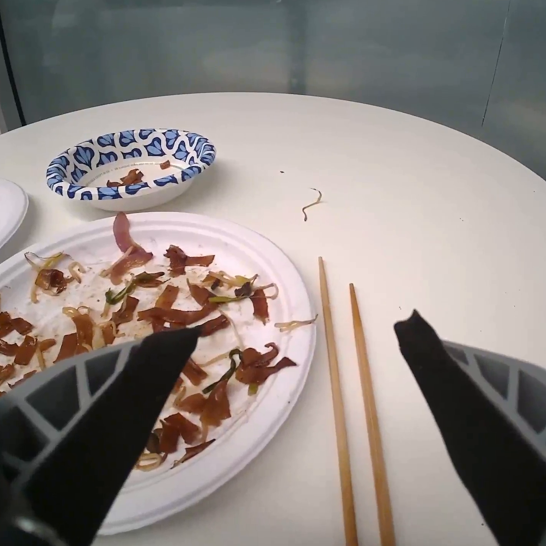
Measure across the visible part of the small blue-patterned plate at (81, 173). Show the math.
Physical size ≈ 16.9 cm
Edges: (47, 180), (214, 160)
Size in the image = √((214 - 47)² + (180 - 160)²) = 168 px
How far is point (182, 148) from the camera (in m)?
0.463
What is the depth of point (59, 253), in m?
0.296
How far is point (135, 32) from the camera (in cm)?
89.9
